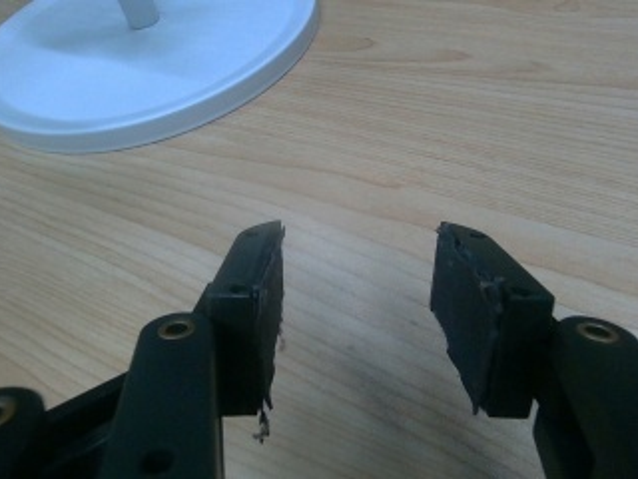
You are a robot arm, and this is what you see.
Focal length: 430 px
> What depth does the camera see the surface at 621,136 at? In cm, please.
I'd say 17.2 centimetres.
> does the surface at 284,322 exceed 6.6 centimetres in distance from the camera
Yes.
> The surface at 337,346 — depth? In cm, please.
13.6 centimetres.
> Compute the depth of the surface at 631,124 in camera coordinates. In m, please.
The surface at 631,124 sits about 0.175 metres away.
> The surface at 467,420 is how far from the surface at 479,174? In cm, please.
I get 9.3 centimetres.
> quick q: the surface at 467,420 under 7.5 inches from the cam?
Yes.
